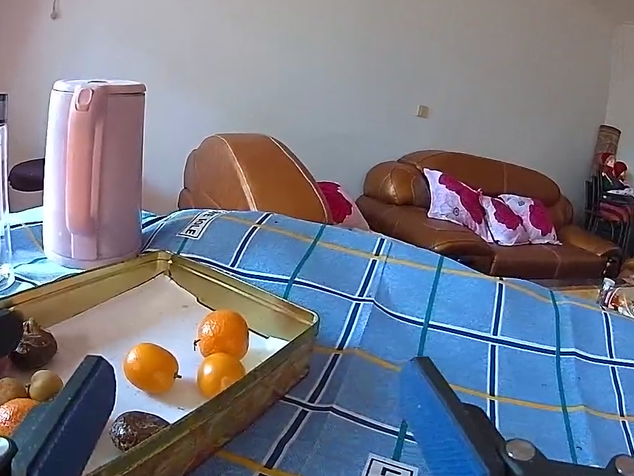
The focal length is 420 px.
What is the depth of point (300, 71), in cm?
245.9
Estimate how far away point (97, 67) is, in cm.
219.9
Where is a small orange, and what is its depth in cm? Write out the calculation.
Location: (152, 366)
Edge pixels: (126, 354), (174, 381)
Span in the image = sqrt((174 - 126)^2 + (381 - 354)^2) = 55 px
Real span: about 3.9 cm
Depth = focal length * real span / span in the image = 420 * 3.9 / 55 = 29.8 cm
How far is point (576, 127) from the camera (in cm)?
303.6
